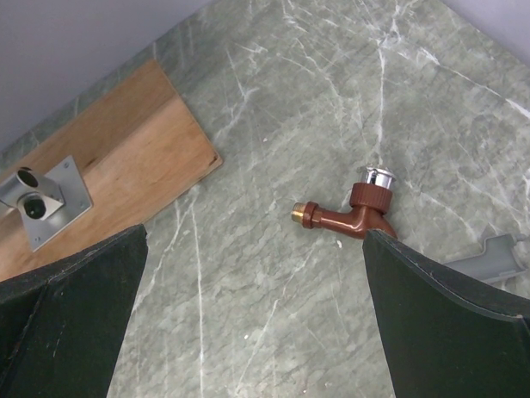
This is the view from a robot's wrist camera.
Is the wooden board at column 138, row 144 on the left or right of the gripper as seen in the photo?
Left.
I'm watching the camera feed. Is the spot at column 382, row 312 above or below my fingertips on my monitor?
Below.
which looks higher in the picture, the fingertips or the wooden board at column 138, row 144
The wooden board at column 138, row 144.
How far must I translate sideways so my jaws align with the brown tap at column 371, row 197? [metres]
Right: 0.10 m.
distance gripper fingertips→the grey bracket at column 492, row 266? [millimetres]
265 mm.
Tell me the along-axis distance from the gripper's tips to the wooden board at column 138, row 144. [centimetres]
28 cm.
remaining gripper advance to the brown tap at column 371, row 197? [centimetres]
13 cm.
